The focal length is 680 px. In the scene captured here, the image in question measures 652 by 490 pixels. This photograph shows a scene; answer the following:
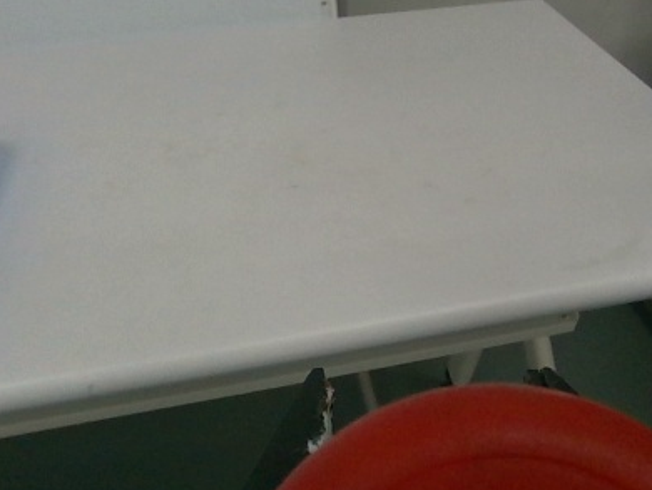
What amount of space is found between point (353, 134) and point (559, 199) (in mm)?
181

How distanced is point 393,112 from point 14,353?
363mm

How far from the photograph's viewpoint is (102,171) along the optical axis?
21.51 inches

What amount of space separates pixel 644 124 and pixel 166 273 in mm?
420

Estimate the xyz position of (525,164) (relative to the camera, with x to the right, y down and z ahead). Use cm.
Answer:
(15.9, -6.4, 53.2)

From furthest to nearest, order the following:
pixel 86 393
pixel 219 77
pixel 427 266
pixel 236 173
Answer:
pixel 219 77, pixel 236 173, pixel 427 266, pixel 86 393

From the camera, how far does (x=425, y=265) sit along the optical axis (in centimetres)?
44.5

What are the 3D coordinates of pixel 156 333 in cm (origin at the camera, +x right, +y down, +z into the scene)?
(-9.9, 5.2, 40.6)

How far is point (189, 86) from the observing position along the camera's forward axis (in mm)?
660

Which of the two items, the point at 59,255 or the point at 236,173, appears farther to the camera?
the point at 236,173

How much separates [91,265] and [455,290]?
0.238 metres

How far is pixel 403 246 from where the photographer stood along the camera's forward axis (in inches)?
18.12

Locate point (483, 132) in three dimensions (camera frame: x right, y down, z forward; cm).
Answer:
(13.5, -9.6, 57.4)

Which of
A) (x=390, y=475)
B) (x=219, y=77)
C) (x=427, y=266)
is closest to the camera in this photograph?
(x=390, y=475)

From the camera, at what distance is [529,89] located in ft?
2.071

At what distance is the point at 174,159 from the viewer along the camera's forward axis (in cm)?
55.7

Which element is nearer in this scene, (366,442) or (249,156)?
(366,442)

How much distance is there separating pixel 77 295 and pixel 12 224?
100mm

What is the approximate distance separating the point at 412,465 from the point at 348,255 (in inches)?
15.02

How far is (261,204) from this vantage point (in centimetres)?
50.3

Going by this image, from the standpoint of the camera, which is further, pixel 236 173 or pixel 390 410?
pixel 236 173

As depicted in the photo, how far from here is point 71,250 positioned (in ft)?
1.541

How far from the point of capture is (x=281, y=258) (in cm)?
45.5
